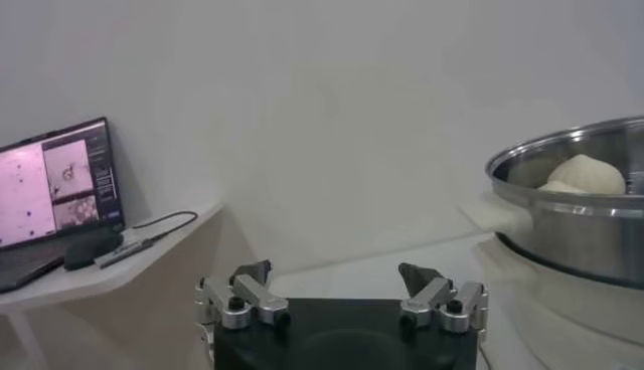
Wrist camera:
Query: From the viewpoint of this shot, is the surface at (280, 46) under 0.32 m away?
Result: No.
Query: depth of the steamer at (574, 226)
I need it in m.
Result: 0.268 m or so.
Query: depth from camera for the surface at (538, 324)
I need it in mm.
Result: I'd say 352 mm.
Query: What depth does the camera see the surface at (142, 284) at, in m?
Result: It's roughly 0.843 m from the lens.
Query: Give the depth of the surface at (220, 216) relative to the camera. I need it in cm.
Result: Estimated at 77.2 cm.
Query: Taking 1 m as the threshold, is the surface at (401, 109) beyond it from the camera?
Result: No.
